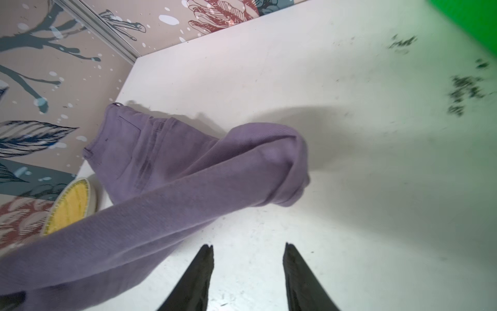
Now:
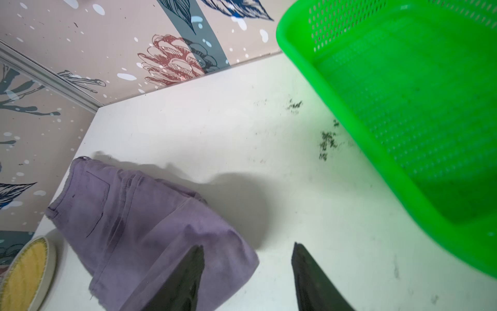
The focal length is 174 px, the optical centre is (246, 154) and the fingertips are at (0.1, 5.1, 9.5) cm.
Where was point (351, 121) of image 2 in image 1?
out of view
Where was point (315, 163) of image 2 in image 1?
[441, 119]
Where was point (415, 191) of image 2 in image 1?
out of view
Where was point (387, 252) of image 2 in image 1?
out of view
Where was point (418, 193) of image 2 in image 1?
out of view
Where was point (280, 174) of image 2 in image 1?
[377, 131]
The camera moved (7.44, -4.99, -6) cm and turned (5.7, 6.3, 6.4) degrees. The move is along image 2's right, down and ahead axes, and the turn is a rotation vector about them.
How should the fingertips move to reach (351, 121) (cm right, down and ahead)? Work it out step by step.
Match in image 1: out of view, so can't triangulate
Depth by eye ~ 17.2 cm
Right of the camera ~ 10.4 cm
Down from the camera ~ -3.0 cm
Offset = (right, down, depth) - fingertips = (10.4, -3.0, 17.2) - (0.1, 5.1, 9.5) = (10.3, -8.1, 7.7) cm
Is that point where the fingertips would close? no
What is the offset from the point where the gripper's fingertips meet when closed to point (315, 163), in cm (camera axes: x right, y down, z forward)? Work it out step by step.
Match in image 1: (441, 119)
Lens distortion: small
Corrected for the turn = (441, 119) rotated by (-5.7, -6.3, -6.4) degrees = (396, 122)
Disparity in x = 396 - 315 = 81 px
Pixels from centre = 396 - 246 = 150 px
Depth = (focal length * move right - pixels from centre * move ahead) / disparity = (174 * 7.44 - 150 * (-6)) / 81 = (1294.56 - (-900)) / 81 = 2194.56 / 81 = 27.1 cm
Right of the camera = (x - centre x) * depth / focal length = (315 - 246) * 27.1 / 174 = 10.7 cm
Down from the camera = (y - centre y) * depth / focal length = (163 - 154) * 27.1 / 174 = 1.4 cm
Offset = (right, down, depth) - fingertips = (10.7, 1.4, 27.1) - (0.1, 5.1, 9.5) = (10.6, -3.7, 17.6) cm
Is that point where the fingertips would close? no
